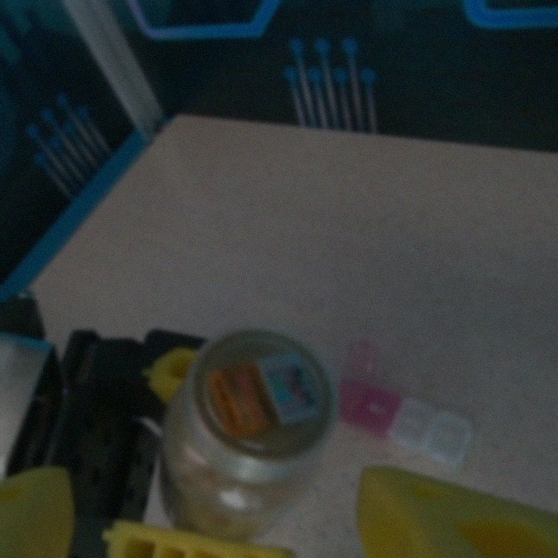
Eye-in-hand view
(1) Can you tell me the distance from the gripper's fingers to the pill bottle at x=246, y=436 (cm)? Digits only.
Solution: 2.9
